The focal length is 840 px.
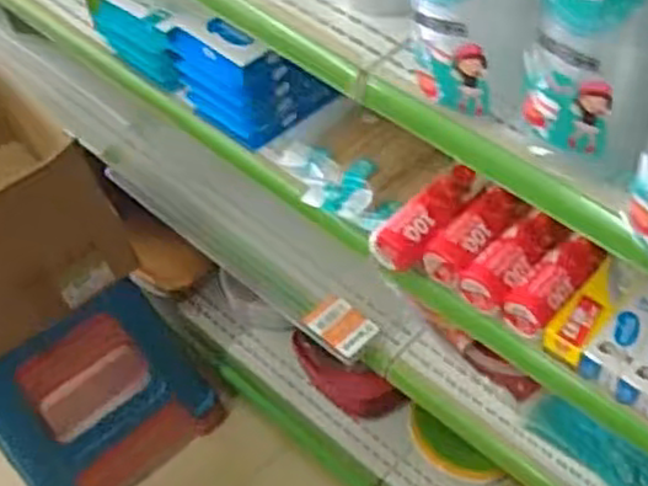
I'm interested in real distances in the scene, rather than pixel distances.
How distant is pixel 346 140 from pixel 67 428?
934mm

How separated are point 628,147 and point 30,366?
1237 millimetres

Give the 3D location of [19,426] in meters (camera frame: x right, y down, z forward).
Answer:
(-0.560, 0.344, 1.708)

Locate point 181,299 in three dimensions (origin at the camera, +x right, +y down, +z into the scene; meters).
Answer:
(-0.314, 0.128, 2.000)

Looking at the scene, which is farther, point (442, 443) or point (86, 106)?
point (86, 106)

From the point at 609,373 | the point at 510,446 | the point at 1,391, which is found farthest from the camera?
the point at 1,391

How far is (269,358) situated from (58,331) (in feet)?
1.471

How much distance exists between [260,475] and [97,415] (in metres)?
0.415

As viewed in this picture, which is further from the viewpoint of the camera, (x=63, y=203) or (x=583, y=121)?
(x=63, y=203)

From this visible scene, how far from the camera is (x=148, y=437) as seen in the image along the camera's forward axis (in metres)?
1.927

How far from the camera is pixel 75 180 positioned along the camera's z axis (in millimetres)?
1293

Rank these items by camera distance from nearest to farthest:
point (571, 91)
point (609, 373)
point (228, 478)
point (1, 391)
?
point (571, 91)
point (609, 373)
point (1, 391)
point (228, 478)

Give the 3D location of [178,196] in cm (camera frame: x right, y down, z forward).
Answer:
(-28.3, -9.5, 176.5)

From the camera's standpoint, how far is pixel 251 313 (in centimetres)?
188.0

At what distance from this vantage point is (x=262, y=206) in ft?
5.334

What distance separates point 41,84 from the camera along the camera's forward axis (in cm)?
188.2

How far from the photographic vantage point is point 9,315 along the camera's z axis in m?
1.350

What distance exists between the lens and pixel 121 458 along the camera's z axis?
6.288ft

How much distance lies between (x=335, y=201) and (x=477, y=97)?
391mm

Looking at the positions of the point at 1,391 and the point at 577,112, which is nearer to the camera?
the point at 577,112

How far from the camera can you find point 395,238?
40.22 inches

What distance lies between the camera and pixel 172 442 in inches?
77.51

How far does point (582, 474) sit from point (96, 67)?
1.206m
